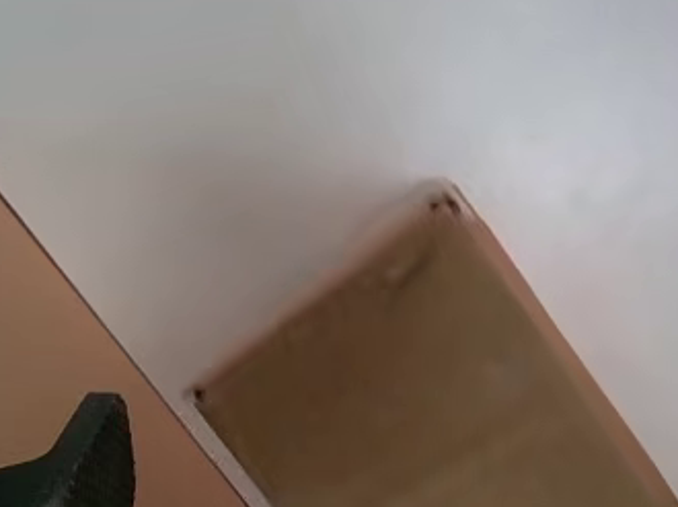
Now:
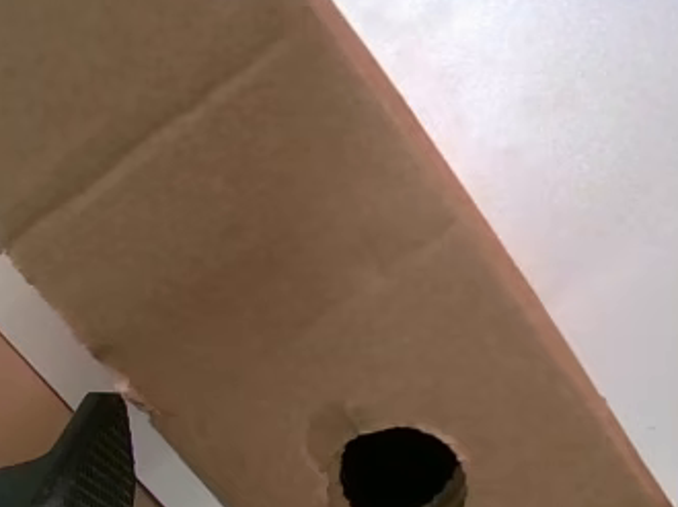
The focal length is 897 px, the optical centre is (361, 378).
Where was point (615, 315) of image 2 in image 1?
out of view
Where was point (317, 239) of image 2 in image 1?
out of view
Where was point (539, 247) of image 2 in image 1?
out of view
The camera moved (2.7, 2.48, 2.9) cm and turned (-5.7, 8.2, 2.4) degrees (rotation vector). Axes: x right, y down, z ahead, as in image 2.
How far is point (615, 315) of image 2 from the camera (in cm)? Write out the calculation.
Match in image 1: out of view, so can't triangulate
Depth by eye ≈ 36.5 cm
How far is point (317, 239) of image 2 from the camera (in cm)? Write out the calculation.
Match in image 1: out of view, so can't triangulate
Depth by eye ≈ 11.9 cm
